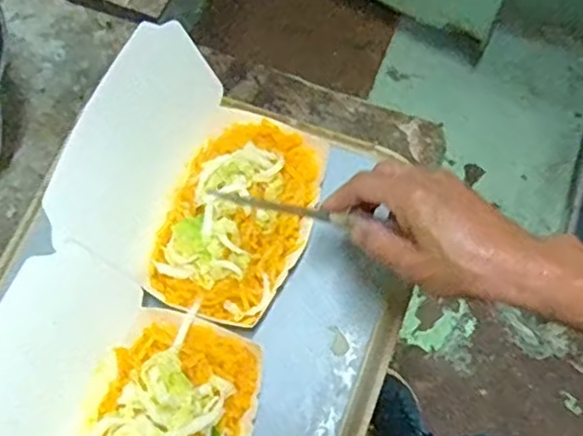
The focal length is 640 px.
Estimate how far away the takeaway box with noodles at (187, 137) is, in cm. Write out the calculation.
Edges: (78, 116), (308, 239)
Physical size ≈ 20.6 cm
Size in pixels = √((308 - 78)² + (239 - 116)²) = 261 px
Depth = focal length · physical size / size in pixels = 640 · 20.6 / 261 = 50.5 cm
